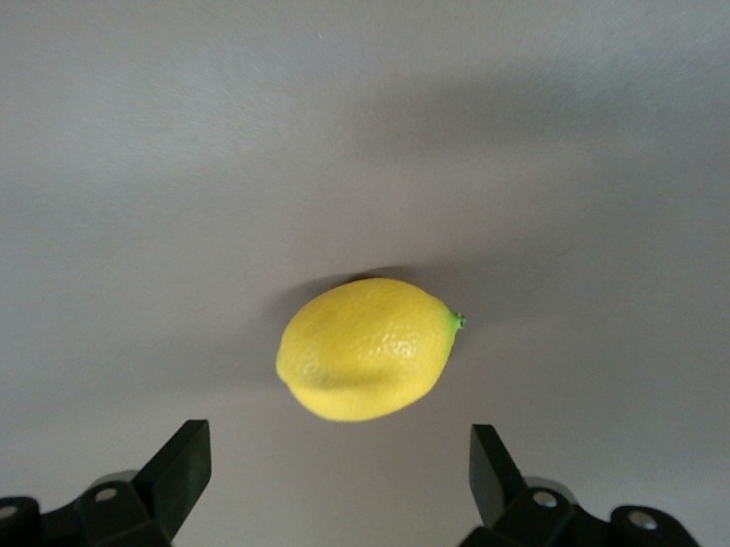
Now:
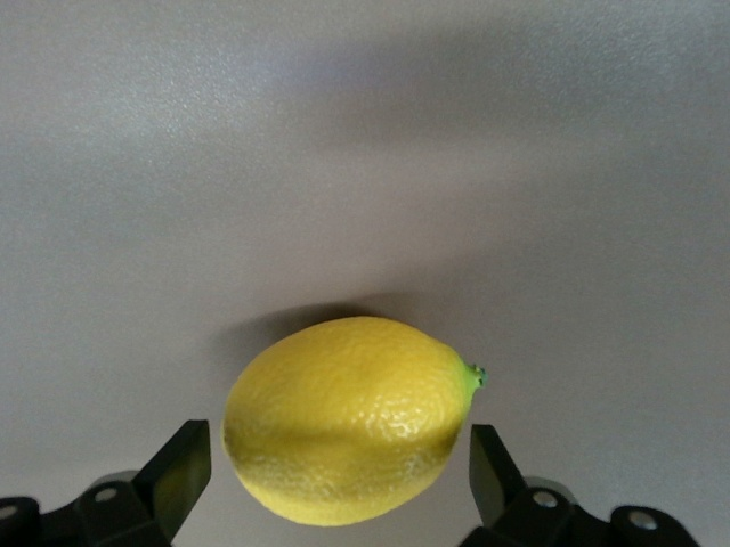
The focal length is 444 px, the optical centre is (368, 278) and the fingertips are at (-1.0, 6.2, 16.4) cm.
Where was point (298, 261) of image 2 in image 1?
[331, 241]
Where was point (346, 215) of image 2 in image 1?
[366, 208]
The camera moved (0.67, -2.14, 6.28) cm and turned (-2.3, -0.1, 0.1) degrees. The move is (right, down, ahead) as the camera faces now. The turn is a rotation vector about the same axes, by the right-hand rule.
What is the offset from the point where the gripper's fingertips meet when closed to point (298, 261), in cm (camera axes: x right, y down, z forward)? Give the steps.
In image 1: (331, 241)
Lens distortion: small
Corrected for the turn = (331, 241) rotated by (2.3, 0.1, -0.1) degrees = (332, 223)
Shift in y = 223 - 261 = -38 px
Pixels from centre = 223 - 278 = -55 px
Depth = (focal length × move down - pixels from centre × move ahead) / shift = (444 × (-2.14) - (-55) × 6.28) / (-38) = (-950.16 - (-345.4)) / (-38) = -604.76 / (-38) = 15.9 cm
Right of the camera = (x - centre x) × depth / focal length = (298 - 368) × 15.9 / 444 = -2.5 cm
Down from the camera = (y - centre y) × depth / focal length = (261 - 278) × 15.9 / 444 = -0.6 cm
From the fingertips = (right, down, depth) - fingertips = (-2.5, -0.6, 15.9) - (-1.0, 6.2, 16.4) = (-1.5, -6.8, -0.5) cm
Would closing now pinch that exact spot? no
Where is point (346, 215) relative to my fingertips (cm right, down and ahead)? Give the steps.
In image 1: (366, 208)
Lens distortion: small
Corrected for the turn = (366, 208) rotated by (2.3, 0.1, -0.1) degrees = (367, 190)
Shift in y = 190 - 215 = -25 px
Pixels from centre = 190 - 278 = -88 px
Depth = (focal length × move down - pixels from centre × move ahead) / shift = (444 × (-2.14) - (-88) × 6.28) / (-25) = (-950.16 - (-552.64)) / (-25) = -397.52 / (-25) = 15.9 cm
Right of the camera = (x - centre x) × depth / focal length = (346 - 368) × 15.9 / 444 = -0.8 cm
Down from the camera = (y - centre y) × depth / focal length = (215 - 278) × 15.9 / 444 = -2.3 cm
From the fingertips = (right, down, depth) - fingertips = (-0.8, -2.3, 15.9) - (-1.0, 6.2, 16.4) = (0.2, -8.5, -0.5) cm
Would closing now pinch that exact spot? no
